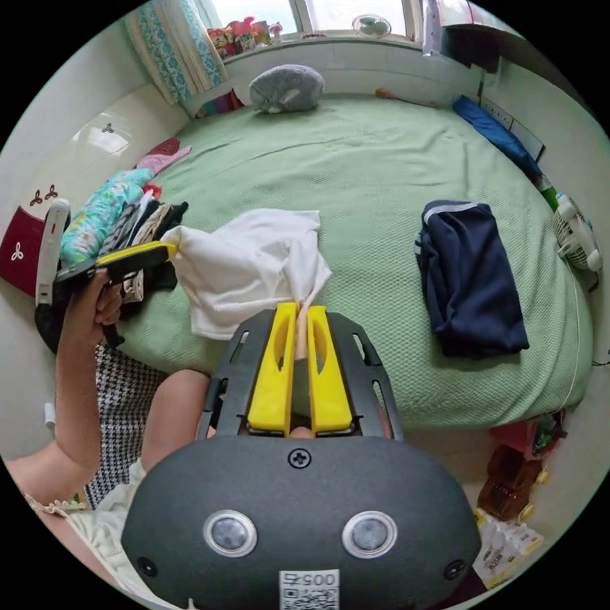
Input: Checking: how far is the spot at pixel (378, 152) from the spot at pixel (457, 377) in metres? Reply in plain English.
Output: Around 0.622 metres.
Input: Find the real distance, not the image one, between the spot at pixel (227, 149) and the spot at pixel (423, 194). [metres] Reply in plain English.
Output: ~0.796 metres
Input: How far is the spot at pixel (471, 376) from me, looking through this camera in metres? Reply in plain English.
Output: Somewhere near 0.246 metres.
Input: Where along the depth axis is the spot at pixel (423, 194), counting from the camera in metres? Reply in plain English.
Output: It's roughly 0.371 metres from the lens.
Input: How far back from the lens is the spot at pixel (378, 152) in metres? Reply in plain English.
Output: Roughly 0.459 metres from the viewpoint.
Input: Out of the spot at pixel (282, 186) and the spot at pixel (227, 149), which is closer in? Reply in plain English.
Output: Closer: the spot at pixel (282, 186)
